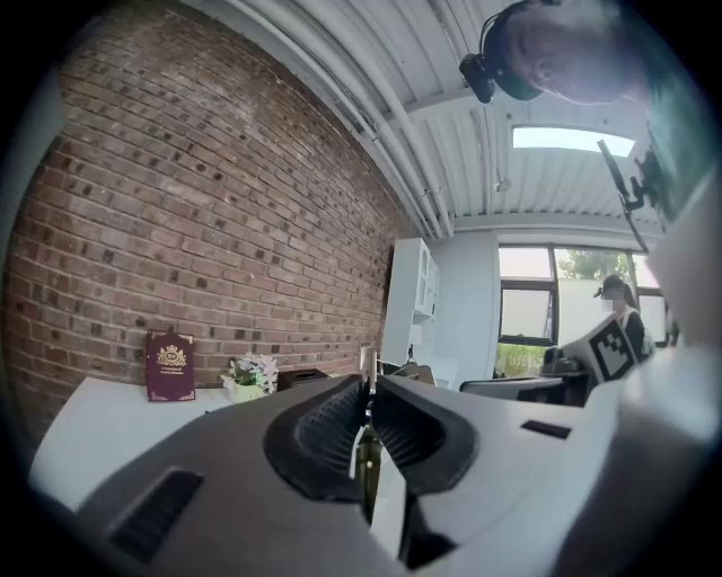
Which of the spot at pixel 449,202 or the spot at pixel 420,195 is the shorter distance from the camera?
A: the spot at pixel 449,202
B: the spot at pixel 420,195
B: the spot at pixel 420,195

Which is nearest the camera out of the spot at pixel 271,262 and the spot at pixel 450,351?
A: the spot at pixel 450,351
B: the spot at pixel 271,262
B: the spot at pixel 271,262

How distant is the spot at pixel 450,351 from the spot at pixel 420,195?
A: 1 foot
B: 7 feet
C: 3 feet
B: 7 feet

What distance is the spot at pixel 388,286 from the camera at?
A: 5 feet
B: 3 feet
A: 5 feet

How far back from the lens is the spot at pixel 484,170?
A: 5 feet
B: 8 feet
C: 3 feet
A: 5 feet

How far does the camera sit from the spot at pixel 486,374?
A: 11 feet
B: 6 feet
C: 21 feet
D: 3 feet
B: 6 feet

